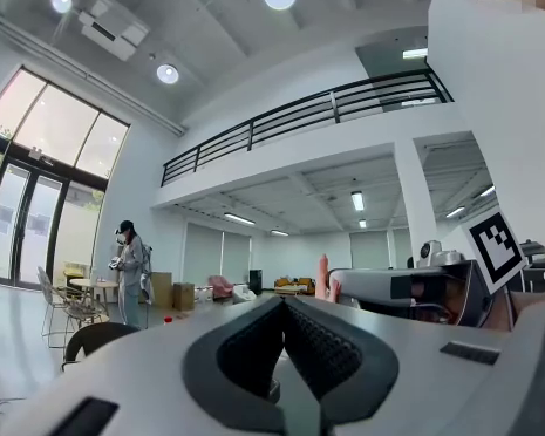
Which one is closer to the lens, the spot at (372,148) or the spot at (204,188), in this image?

the spot at (372,148)

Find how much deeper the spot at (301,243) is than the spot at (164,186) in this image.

approximately 294 cm

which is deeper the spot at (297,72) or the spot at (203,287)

the spot at (203,287)

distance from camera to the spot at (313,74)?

approximately 264 cm

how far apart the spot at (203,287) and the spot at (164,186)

approximately 306 cm

